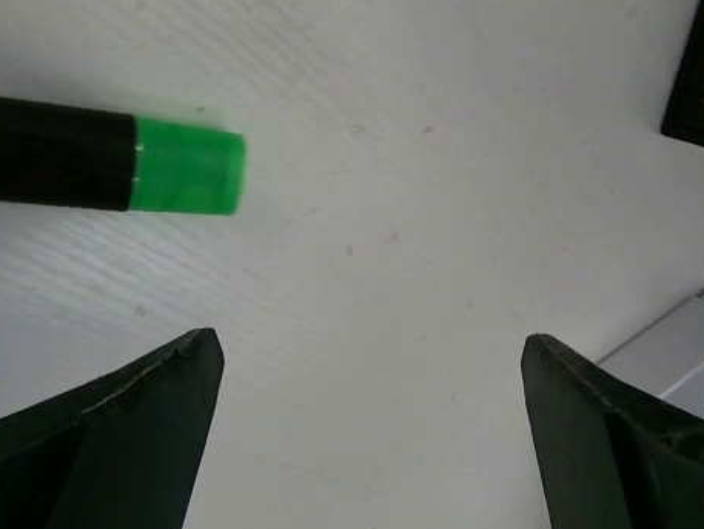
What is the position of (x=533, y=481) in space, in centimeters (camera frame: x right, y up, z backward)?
(12.3, -14.7, -39.8)

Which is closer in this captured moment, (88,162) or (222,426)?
(88,162)

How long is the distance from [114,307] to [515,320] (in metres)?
0.19

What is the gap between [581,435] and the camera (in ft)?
0.32

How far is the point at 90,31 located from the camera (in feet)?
0.53

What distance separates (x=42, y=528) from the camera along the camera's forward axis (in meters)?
0.08

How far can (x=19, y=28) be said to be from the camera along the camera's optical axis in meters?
0.15

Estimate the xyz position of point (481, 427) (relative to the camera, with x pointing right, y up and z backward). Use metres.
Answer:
(0.073, -0.092, -0.335)

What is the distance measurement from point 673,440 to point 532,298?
23.5 cm

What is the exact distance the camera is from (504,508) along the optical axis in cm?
39.2

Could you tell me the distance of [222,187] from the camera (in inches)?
7.10

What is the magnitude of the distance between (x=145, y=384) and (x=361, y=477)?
215 mm

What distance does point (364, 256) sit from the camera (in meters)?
0.24

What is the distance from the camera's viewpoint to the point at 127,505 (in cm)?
10.0

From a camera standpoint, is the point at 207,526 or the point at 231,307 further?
the point at 207,526

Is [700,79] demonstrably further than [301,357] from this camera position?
Yes

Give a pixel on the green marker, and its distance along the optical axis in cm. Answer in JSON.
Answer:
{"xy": [79, 164], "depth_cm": 15.9}

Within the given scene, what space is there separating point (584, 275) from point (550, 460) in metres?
0.22
